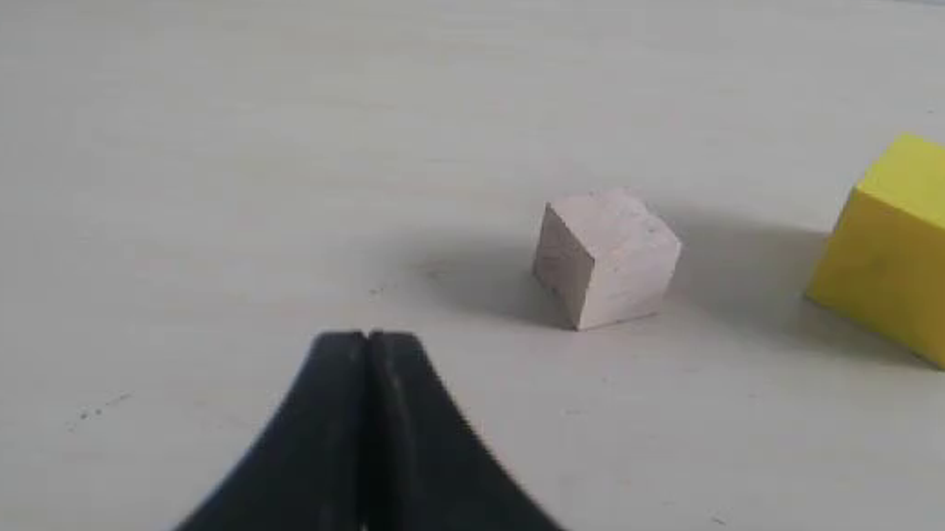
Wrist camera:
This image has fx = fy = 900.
The true width of the smallest whitish cube at (610, 254) is 0.061 m.
The smallest whitish cube at (610, 254) appears at a camera distance of 0.348 m.
Between the smallest whitish cube at (610, 254) and the yellow cube at (894, 250), the distance is 0.113 m.
The yellow cube at (894, 250) has a depth from the camera of 0.355 m.
